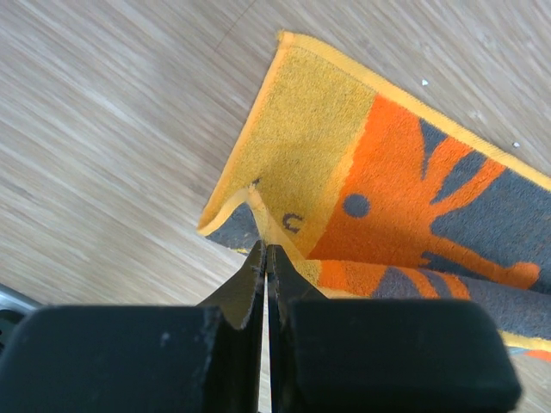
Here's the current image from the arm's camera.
Query: Range to the point at (47, 83)?
Result: 20.0 cm
Query: Check whether the distance from the camera to the point at (197, 167) is below 50 cm.
Result: yes
Query: The point at (47, 83) and the point at (178, 284): distance?
Result: 15.8 cm
Query: i need the depth for the point at (259, 263)
Result: 11.3 cm
